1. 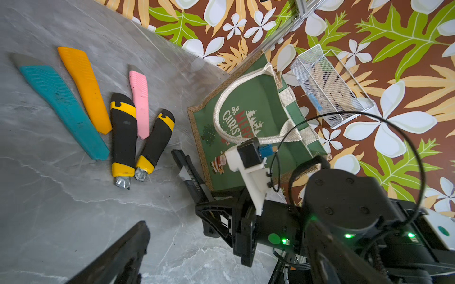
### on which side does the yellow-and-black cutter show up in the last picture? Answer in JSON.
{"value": "left"}

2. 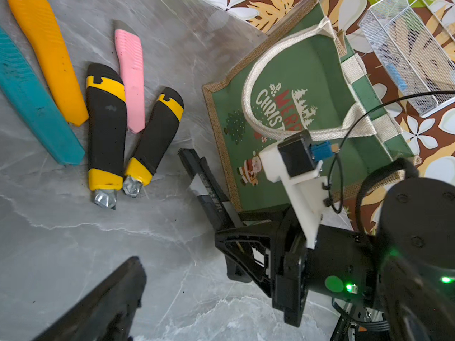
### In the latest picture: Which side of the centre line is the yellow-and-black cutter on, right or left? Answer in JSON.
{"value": "left"}

